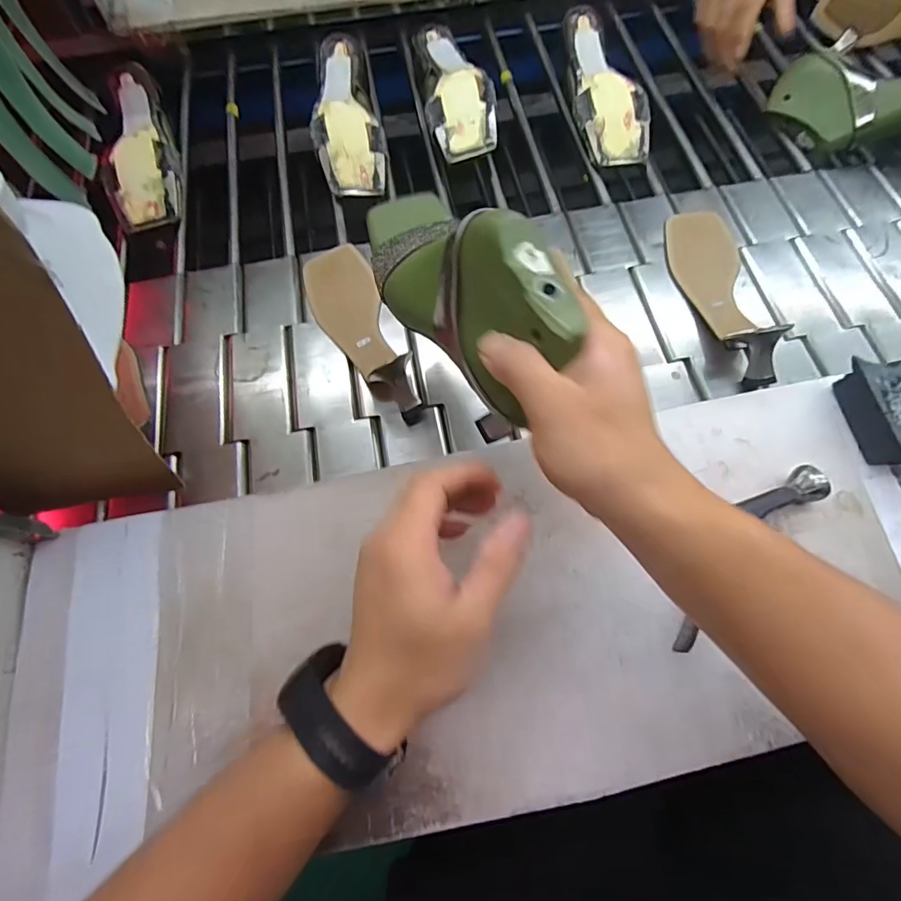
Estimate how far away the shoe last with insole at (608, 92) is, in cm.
61.1
